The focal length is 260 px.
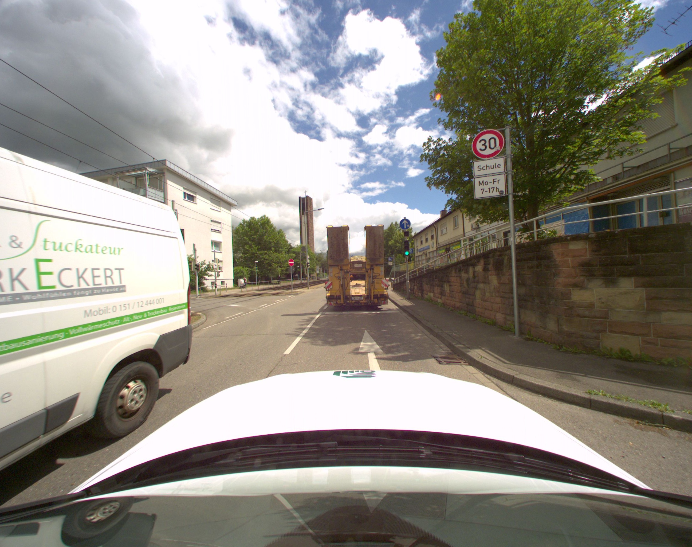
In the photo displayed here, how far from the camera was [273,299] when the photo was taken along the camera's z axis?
17.2 m

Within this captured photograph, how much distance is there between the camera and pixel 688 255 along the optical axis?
3.35 meters

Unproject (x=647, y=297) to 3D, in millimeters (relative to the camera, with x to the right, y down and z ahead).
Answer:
(4121, 345, 3602)

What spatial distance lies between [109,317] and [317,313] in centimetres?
790

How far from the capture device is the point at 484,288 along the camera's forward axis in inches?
263

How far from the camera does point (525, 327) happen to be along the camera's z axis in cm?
517

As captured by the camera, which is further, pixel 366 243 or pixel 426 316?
pixel 366 243

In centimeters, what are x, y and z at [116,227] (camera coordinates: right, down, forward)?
(-226, -43, 250)

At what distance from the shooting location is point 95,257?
7.34 ft

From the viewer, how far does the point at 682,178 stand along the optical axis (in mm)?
8564

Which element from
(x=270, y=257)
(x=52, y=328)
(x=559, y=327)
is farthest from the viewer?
(x=270, y=257)

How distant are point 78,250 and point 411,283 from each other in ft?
46.6

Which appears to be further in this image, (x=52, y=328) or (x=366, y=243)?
(x=366, y=243)

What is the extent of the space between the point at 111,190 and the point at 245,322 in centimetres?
664

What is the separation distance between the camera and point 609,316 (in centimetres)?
388

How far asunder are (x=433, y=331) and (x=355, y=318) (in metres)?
3.10

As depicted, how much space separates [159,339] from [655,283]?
252 inches

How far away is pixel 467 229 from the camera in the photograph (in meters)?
25.7

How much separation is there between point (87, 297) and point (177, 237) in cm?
139

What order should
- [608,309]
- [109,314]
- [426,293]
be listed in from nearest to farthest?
[109,314], [608,309], [426,293]

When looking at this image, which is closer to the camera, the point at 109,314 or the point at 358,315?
the point at 109,314

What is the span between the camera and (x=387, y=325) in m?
7.53

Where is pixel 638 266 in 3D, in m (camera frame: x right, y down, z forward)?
(4.05, -0.07, 3.65)
